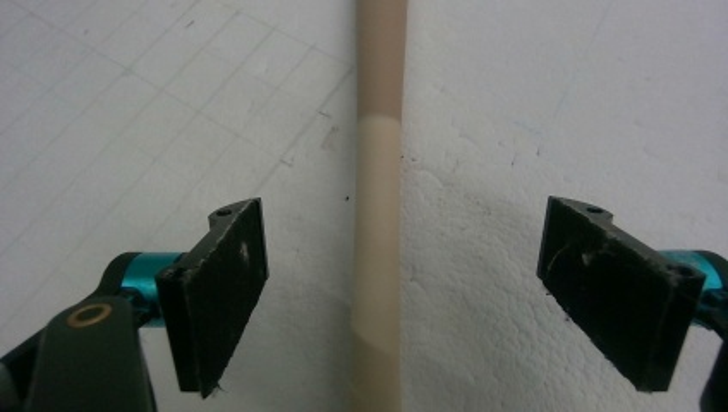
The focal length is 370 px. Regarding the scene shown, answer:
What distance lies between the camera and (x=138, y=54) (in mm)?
152

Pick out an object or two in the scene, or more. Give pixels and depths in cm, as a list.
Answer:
- handle (378,213): 12.1 cm

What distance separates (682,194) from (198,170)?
0.17 m

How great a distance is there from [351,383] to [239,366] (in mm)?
33

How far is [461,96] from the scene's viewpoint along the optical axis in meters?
0.14

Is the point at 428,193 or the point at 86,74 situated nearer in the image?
the point at 428,193

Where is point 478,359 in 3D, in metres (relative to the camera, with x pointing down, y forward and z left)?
(0.045, 0.109, -0.034)

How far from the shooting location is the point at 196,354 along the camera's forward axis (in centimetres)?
6.2

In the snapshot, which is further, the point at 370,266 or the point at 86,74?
the point at 86,74

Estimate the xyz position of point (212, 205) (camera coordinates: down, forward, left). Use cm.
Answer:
(0.0, 12.8, 5.2)

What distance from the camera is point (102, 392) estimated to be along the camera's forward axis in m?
0.04

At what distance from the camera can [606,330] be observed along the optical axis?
0.07m

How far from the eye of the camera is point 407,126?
13.7cm

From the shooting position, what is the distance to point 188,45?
6.02 inches

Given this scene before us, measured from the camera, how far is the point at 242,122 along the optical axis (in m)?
0.14

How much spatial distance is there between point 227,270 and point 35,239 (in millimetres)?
99

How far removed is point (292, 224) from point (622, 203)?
111 millimetres
